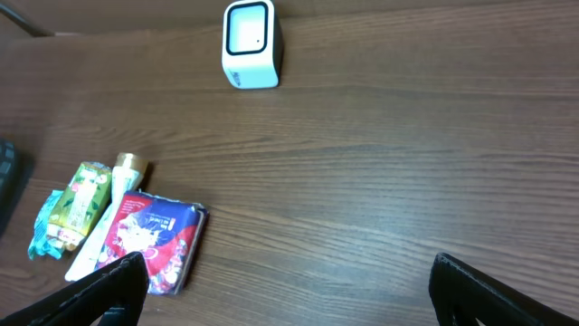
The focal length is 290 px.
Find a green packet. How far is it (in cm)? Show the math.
Location: (77, 211)
Opposite edges: (55, 246), (105, 166)
Apparent size = sqrt((105 - 55)**2 + (246 - 166)**2) = 94 px
Actual size ~ 14.4 cm
Depth = focal length * actual size / apparent size = 290 * 14.4 / 94 = 44.4 cm
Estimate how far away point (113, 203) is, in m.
0.452
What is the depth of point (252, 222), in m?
0.430
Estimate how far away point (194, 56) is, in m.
0.593
